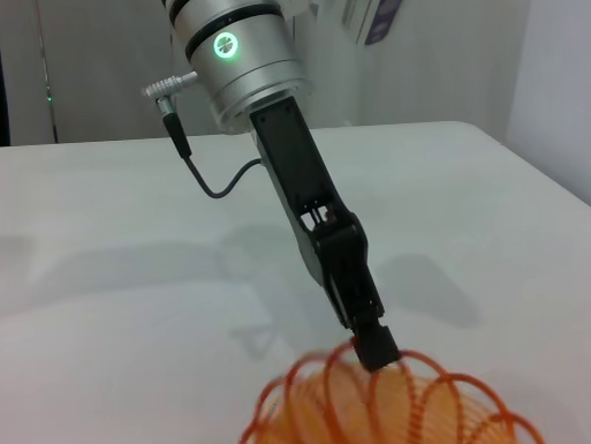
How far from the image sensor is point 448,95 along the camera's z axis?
1346mm

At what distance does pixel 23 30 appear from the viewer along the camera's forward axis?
2.015 metres

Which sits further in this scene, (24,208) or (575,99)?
(575,99)

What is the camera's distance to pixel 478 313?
52.1 centimetres

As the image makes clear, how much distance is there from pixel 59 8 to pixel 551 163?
1.666 m

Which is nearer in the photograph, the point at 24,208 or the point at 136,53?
the point at 24,208

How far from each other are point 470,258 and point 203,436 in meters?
0.289

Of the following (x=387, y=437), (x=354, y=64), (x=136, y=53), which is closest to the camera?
(x=387, y=437)

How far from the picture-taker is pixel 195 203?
0.647m

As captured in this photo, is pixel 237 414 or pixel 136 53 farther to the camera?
pixel 136 53

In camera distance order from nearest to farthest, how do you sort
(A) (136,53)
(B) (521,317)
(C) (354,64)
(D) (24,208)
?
1. (B) (521,317)
2. (D) (24,208)
3. (C) (354,64)
4. (A) (136,53)

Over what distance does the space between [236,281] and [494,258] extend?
0.720 feet

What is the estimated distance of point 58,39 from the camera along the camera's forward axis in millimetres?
2069

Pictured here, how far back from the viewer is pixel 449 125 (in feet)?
2.878

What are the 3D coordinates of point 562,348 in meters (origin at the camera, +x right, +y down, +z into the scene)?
(0.184, 0.087, 0.490)

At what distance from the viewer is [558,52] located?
766mm

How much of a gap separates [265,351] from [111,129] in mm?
1909

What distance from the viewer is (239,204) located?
2.133 feet

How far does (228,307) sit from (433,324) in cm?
14.8

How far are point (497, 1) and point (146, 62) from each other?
1314mm

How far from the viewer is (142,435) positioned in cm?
39.7

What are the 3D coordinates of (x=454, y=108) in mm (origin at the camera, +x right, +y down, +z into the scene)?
(303, -216, 1332)

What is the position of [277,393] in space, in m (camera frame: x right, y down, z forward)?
(-0.011, 0.105, 0.430)
